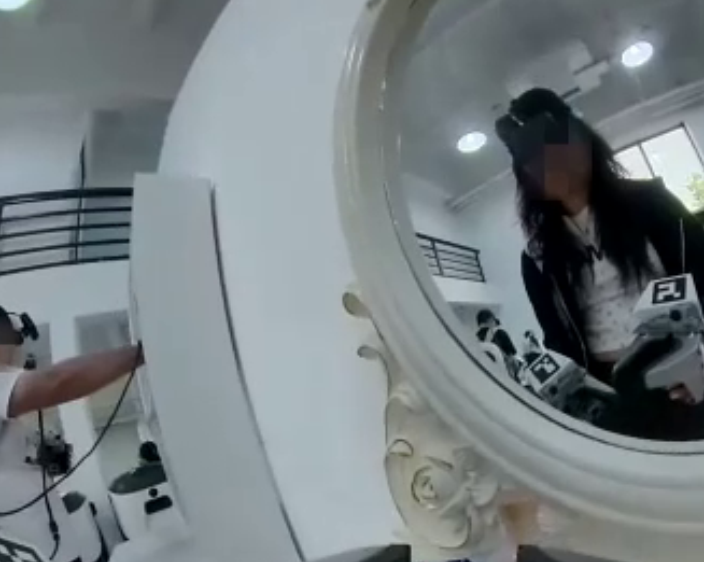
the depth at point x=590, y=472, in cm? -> Around 15.1 centimetres.
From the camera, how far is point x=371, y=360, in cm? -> Around 34.8 centimetres.
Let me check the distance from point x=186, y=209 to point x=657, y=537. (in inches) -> Around 51.1 inches.
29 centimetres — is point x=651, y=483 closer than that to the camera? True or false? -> True.
